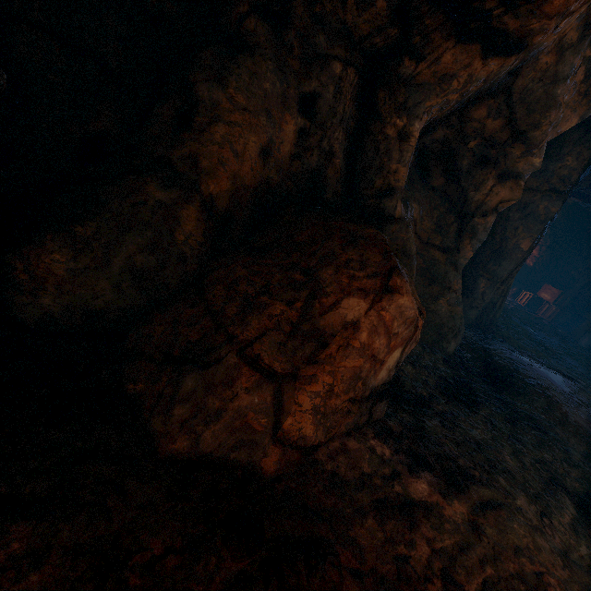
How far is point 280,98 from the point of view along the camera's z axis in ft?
9.06

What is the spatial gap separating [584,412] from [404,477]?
166 inches

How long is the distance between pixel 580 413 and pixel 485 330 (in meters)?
2.75

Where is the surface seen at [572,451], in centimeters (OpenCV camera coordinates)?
(316, 178, 337)

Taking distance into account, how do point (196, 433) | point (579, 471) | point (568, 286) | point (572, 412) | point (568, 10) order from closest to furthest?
point (196, 433) → point (568, 10) → point (579, 471) → point (572, 412) → point (568, 286)

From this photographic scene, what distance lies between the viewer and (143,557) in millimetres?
1235

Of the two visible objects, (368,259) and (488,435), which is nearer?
(368,259)

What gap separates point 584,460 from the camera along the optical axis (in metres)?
3.31

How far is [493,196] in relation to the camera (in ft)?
13.8

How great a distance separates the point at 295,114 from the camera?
2861mm

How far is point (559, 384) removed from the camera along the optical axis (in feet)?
16.3

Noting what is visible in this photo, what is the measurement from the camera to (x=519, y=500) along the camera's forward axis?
2279mm

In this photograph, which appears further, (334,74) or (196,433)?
(334,74)

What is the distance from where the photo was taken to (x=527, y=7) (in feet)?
7.21

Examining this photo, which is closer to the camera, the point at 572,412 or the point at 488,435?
the point at 488,435

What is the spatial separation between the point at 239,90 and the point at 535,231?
20.4 ft

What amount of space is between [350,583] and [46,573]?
4.22 ft

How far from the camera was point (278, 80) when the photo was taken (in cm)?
273

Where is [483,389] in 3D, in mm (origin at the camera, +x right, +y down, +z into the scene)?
(2583, 1289, 4062)

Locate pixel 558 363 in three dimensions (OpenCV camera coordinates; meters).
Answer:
(6.22, 1.61, 6.99)

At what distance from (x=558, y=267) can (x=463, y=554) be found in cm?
1628

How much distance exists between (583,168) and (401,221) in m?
4.70

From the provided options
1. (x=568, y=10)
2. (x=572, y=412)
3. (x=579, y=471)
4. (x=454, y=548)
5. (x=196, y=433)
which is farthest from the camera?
(x=572, y=412)
